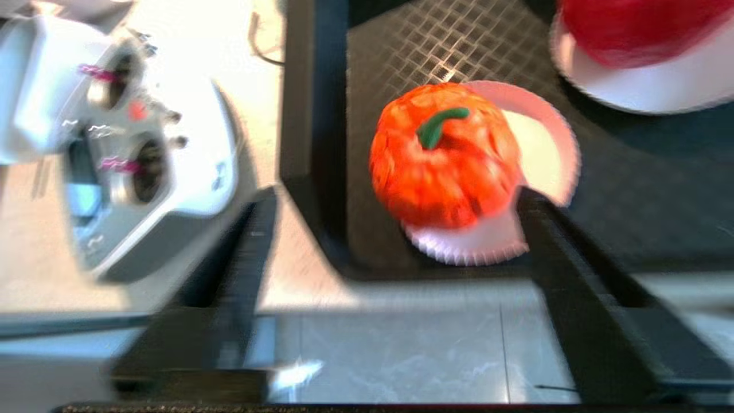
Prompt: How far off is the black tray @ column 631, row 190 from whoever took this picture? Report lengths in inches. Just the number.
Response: 7.6

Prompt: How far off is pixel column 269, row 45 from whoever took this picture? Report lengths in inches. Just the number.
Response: 13.4

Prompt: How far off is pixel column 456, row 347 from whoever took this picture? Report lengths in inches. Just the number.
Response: 39.0

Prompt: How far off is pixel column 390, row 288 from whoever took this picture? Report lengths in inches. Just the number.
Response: 9.3

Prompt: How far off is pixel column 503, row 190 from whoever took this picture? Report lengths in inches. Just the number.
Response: 7.1

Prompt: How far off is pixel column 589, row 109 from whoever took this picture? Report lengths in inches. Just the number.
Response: 8.4

